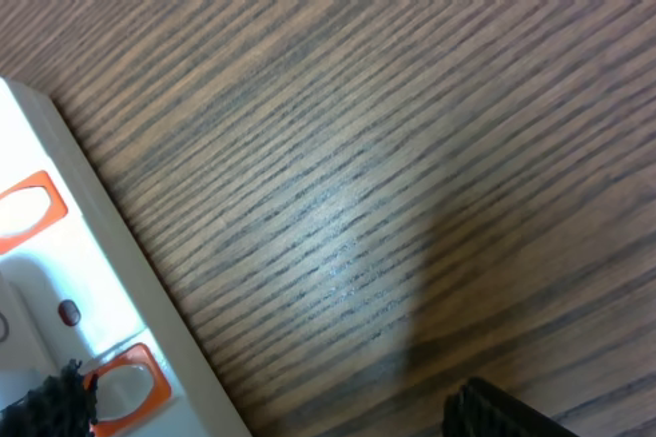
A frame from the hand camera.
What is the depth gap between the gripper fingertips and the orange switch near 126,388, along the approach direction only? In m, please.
0.01
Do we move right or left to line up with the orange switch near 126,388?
left
